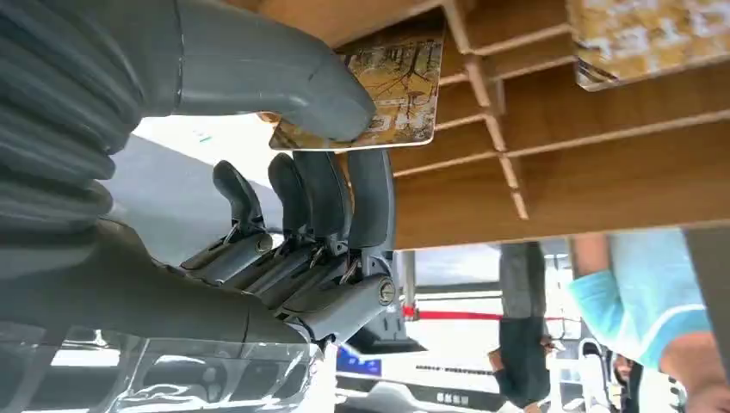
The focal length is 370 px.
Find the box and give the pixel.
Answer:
[603, 172]

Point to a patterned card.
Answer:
(383, 95)

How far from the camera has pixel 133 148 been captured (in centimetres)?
199.5

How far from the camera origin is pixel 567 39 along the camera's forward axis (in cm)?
14.2

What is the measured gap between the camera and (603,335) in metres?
0.814
